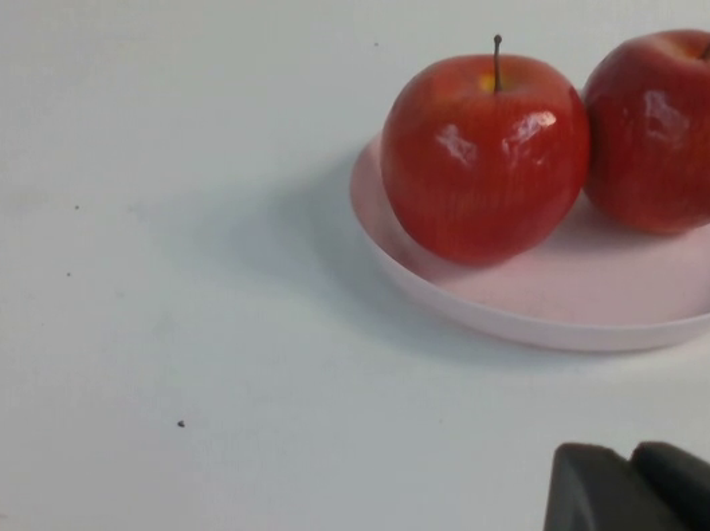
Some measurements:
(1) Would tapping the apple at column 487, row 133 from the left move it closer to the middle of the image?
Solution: No
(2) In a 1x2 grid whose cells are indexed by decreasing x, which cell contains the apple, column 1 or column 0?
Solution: Column 0
